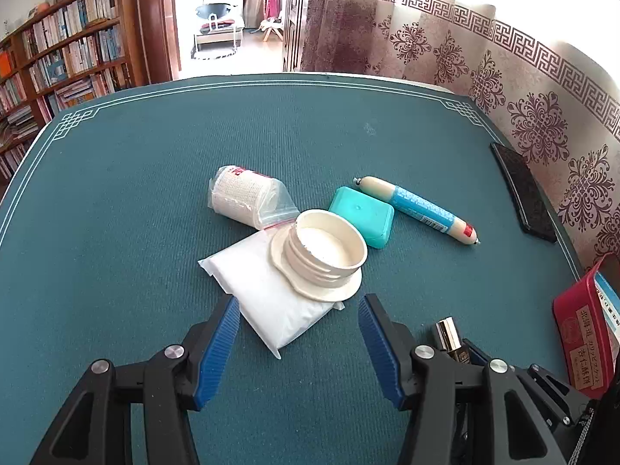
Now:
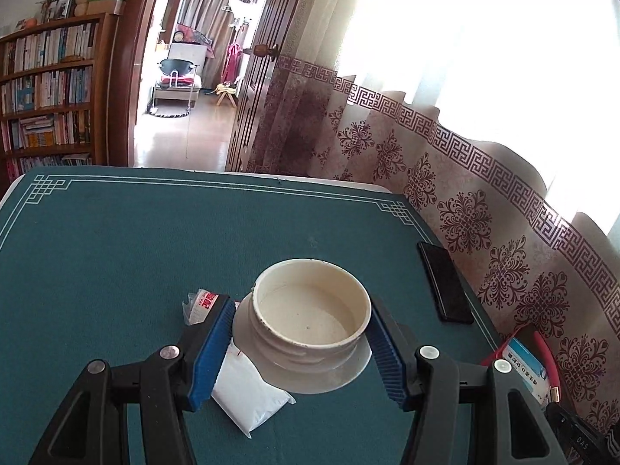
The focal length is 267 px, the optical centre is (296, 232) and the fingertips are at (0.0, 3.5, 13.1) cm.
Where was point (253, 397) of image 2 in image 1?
[286, 311]
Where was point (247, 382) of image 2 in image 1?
[282, 297]
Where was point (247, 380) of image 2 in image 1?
[282, 294]
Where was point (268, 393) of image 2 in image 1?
[304, 305]
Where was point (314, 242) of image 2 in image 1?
[372, 129]
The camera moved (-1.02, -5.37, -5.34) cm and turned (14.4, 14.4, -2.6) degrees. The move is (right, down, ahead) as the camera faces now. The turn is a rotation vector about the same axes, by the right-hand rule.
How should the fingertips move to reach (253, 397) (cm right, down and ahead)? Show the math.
Match in image 1: (286, 311)
Lens distortion: too large to triangulate
Depth by eye ≈ 18.3 cm
Right of the camera ≈ -3.5 cm
Down from the camera ≈ 13.3 cm
From the fingertips = (right, down, depth) - fingertips = (-3.5, 13.3, 18.3) - (0.0, 3.5, 13.1) = (-3.5, 9.8, 5.2) cm
Between the fingers? no
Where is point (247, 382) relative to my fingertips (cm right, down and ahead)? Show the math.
Match in image 1: (282, 297)
Lens distortion: too large to triangulate
Depth by eye ≈ 19.1 cm
Right of the camera ≈ -4.0 cm
Down from the camera ≈ 12.3 cm
From the fingertips = (right, down, depth) - fingertips = (-4.0, 12.3, 19.1) - (0.0, 3.5, 13.1) = (-4.0, 8.8, 6.0) cm
Between the fingers? no
